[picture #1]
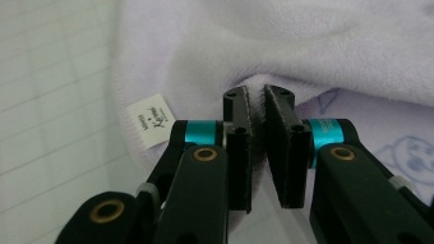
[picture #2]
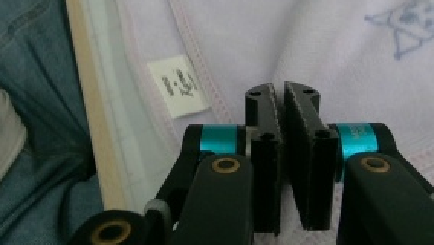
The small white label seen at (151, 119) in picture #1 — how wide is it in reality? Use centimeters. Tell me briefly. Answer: Close to 1.7 cm.
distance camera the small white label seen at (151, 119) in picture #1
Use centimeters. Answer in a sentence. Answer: That's 13.4 cm.
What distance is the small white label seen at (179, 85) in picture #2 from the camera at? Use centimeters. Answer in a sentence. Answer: It's 14.6 cm away.
